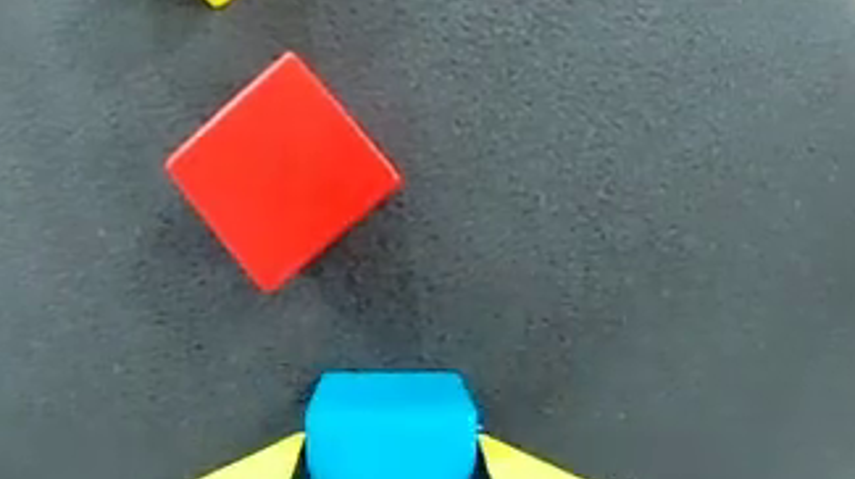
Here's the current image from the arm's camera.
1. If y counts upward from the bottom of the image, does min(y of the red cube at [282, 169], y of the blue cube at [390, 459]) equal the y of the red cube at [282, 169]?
no
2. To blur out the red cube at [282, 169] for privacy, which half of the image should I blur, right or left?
left
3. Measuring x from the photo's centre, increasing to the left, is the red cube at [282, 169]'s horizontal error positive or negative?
positive
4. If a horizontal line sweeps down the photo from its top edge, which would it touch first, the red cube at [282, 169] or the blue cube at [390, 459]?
the red cube
